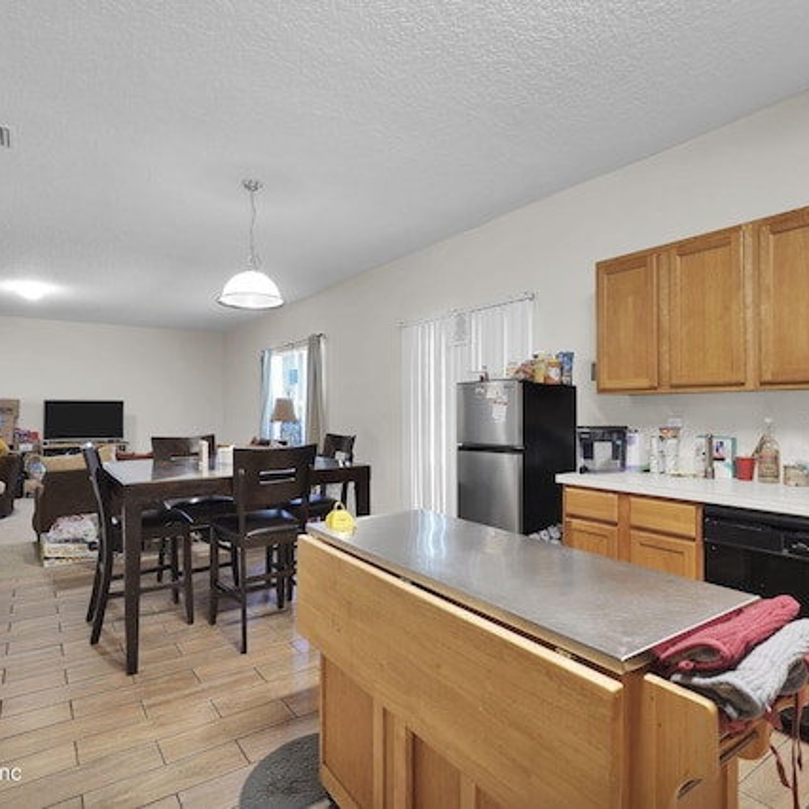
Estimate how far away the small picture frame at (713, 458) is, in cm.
281.8
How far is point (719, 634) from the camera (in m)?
0.905
